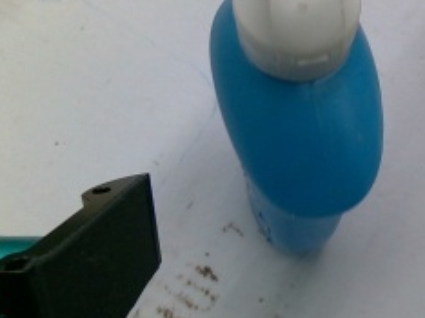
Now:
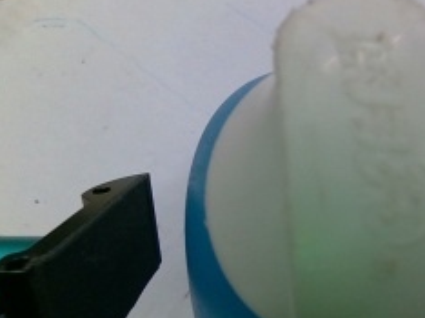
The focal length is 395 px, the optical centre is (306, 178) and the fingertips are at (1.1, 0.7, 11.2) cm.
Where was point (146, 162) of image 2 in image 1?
[145, 107]
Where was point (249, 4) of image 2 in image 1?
out of view
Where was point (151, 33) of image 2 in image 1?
[138, 1]
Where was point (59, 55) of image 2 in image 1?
[60, 24]
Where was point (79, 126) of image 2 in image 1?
[85, 81]
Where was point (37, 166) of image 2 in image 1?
[54, 116]
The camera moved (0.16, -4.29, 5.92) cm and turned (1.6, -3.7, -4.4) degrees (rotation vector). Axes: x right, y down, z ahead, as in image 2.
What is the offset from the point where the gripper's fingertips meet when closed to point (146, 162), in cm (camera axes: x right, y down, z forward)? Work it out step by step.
In image 1: (145, 107)
Lens distortion: small
Without the rotation = (145, 107) rotated by (-1.6, 3.7, 4.4) degrees = (180, 109)
Parallax in y = 109 − 162 = -53 px
Pixels from centre = 109 − 178 = -69 px
Depth = (focal length × move down − pixels from centre × move ahead) / parallax = (395 × (-4.29) − (-69) × 5.92) / (-53) = (-1694.55 − (-408.48)) / (-53) = -1286.07 / (-53) = 24.3 cm
Right of the camera = (x − centre x) × depth / focal length = (146 − 306) × 24.3 / 395 = -9.8 cm
Down from the camera = (y − centre y) × depth / focal length = (162 − 178) × 24.3 / 395 = -1.0 cm
From the fingertips = (right, down, depth) − fingertips = (-9.8, -1.0, 24.3) − (1.1, 0.7, 11.2) = (-10.9, -1.7, 13.1) cm
If I closed now, would that point be between the fingertips? no
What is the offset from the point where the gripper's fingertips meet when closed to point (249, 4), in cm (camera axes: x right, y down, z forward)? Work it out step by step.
In image 1: out of view, so can't triangulate
Depth ≈ 27.1 cm
Right of the camera = (x − centre x) × depth / focal length = (249 − 306) × 27.1 / 395 = -3.9 cm
Down from the camera = (y − centre y) × depth / focal length = (4 − 178) × 27.1 / 395 = -11.9 cm
From the fingertips = (right, down, depth) − fingertips = (-3.9, -11.9, 27.1) − (1.1, 0.7, 11.2) = (-5.0, -12.6, 15.9) cm
If I closed now, would that point be between the fingertips? no
